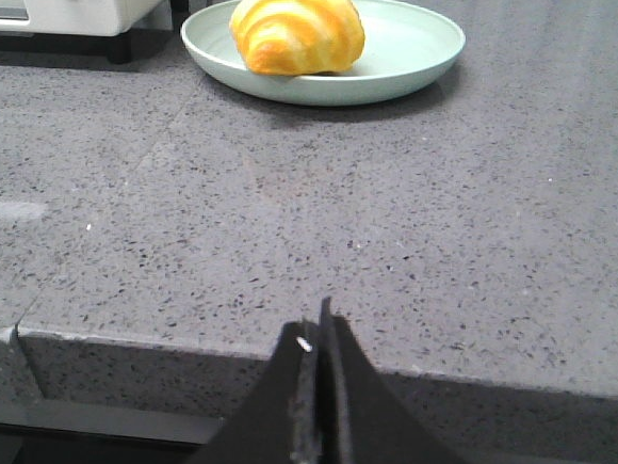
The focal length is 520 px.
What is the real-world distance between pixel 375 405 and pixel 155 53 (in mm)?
380

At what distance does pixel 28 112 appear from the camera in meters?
0.313

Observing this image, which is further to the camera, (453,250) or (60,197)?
(60,197)

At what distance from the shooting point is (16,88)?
33.9cm

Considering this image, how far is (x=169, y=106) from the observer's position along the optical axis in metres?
0.325

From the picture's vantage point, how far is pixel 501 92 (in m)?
0.354

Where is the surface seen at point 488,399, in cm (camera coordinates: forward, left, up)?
(17.2, -5.8, -5.4)

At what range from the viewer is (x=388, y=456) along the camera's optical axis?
2.64 inches

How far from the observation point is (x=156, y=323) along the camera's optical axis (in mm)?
183

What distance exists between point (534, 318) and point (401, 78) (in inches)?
6.63

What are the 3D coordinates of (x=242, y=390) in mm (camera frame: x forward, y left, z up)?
(183, 23, -55)

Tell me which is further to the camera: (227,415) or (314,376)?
(227,415)

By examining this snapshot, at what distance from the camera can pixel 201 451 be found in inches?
2.73

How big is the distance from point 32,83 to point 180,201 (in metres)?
0.180

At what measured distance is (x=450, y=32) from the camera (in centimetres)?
37.6

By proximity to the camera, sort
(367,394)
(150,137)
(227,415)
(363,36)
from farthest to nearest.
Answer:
1. (363,36)
2. (150,137)
3. (227,415)
4. (367,394)

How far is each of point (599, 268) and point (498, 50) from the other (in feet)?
0.879

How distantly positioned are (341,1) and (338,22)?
0.051 feet

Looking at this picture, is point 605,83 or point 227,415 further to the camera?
point 605,83

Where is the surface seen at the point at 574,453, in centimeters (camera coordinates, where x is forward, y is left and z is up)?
(18.2, -9.0, -7.5)

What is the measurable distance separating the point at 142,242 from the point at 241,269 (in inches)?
1.79

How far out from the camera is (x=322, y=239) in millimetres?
223

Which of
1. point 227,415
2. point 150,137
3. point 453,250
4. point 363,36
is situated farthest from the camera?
point 363,36
